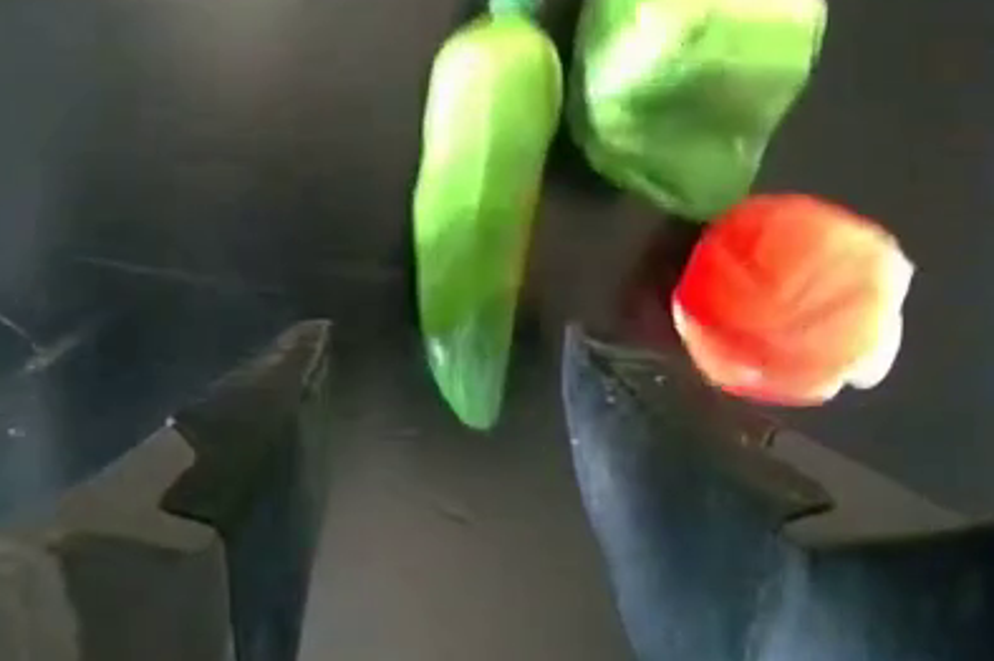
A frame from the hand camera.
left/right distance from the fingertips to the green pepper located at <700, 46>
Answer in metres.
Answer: right by 0.025
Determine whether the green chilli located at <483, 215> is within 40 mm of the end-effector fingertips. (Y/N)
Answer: Y
